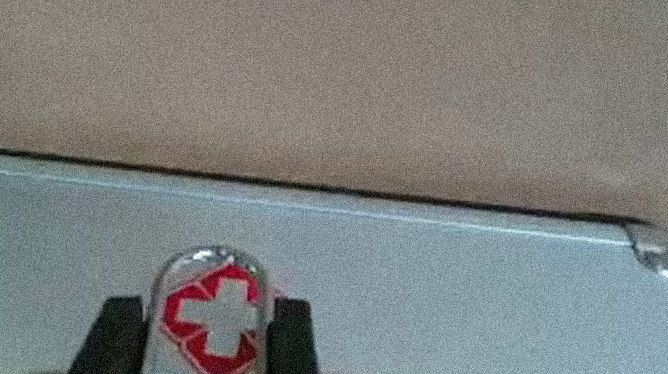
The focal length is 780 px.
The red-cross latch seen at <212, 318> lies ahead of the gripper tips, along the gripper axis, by 9 millimetres.
